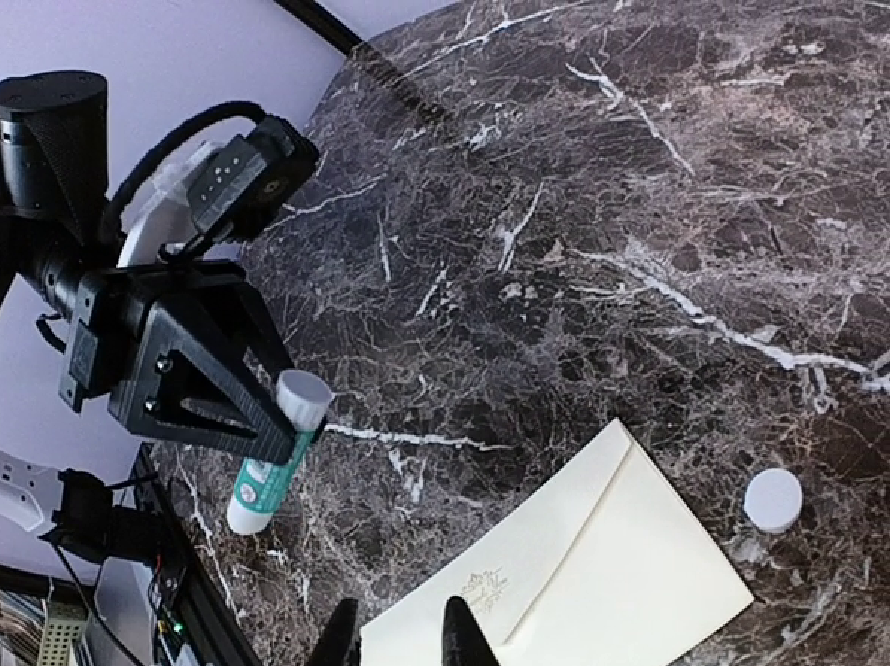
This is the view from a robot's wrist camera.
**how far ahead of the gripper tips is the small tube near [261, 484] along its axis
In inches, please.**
about 4.2 in

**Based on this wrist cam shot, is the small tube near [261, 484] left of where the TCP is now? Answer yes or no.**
yes

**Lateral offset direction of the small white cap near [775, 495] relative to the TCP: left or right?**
right

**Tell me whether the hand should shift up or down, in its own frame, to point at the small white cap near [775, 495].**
down

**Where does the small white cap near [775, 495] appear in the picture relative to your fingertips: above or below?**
above

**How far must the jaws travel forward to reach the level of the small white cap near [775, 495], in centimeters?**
about 5.2 cm

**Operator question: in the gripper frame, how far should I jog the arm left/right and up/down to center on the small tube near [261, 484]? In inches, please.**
2.4 in to the left; 2.1 in down

